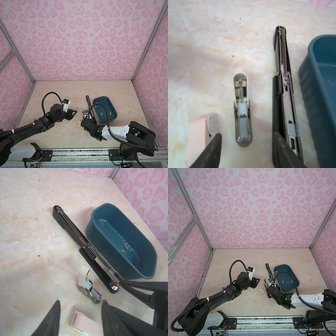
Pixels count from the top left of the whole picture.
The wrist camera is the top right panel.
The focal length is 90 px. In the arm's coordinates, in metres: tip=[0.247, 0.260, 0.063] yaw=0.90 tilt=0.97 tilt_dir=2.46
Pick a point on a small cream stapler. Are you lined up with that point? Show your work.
Small cream stapler: pixel (242, 101)
Where the gripper would land if it went straight down: (245, 138)
Gap right in the picture ≈ -0.006 m
Gap up in the picture ≈ 0.049 m
Picture right, in the arm's axes = (cos(yaw), sin(yaw)) = (cos(0.90), sin(0.90)) = (0.622, 0.783)
Picture up, in the arm's axes = (-sin(yaw), cos(yaw)) = (-0.783, 0.622)
Move = gap right * picture right + gap up * picture up = -0.006 * (0.622, 0.783) + 0.049 * (-0.783, 0.622) = (-0.042, 0.026) m
Target = tip + move = (0.247, 0.260) + (-0.042, 0.026) = (0.205, 0.286) m
Length of the move = sqrt((-0.042)^2 + 0.026^2) = 0.049 m
Lined up (within 0.02 m)? 0.049 >= 0.02, so no
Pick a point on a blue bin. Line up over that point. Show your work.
Blue bin: pixel (306, 81)
Where the gripper would land if it went straight down: (245, 138)
Gap right in the picture ≈ 0.108 m
Gap up in the picture ≈ 0.082 m
Picture right, in the arm's axes = (cos(yaw), sin(yaw)) = (cos(0.90), sin(0.90)) = (0.622, 0.783)
Picture up, in the arm's axes = (-sin(yaw), cos(yaw)) = (-0.783, 0.622)
Move = gap right * picture right + gap up * picture up = 0.108 * (0.622, 0.783) + 0.082 * (-0.783, 0.622) = (0.003, 0.136) m
Target = tip + move = (0.247, 0.260) + (0.003, 0.136) = (0.250, 0.396) m
Length of the move = sqrt(0.003^2 + 0.136^2) = 0.136 m
Lined up to begin with (within 0.02 m)? 0.136 >= 0.02, so no
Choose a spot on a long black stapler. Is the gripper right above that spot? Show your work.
Long black stapler: pixel (283, 75)
Where the gripper would land if it went straight down: (245, 138)
Gap right in the picture ≈ 0.069 m
Gap up in the picture ≈ 0.095 m
Picture right, in the arm's axes = (cos(yaw), sin(yaw)) = (cos(0.90), sin(0.90)) = (0.622, 0.783)
Picture up, in the arm's axes = (-sin(yaw), cos(yaw)) = (-0.783, 0.622)
Move = gap right * picture right + gap up * picture up = 0.069 * (0.622, 0.783) + 0.095 * (-0.783, 0.622) = (-0.031, 0.113) m
Target = tip + move = (0.247, 0.260) + (-0.031, 0.113) = (0.216, 0.373) m
Length of the move = sqrt((-0.031)^2 + 0.113^2) = 0.117 m
Lined up (within 0.02 m)? 0.117 >= 0.02, so no
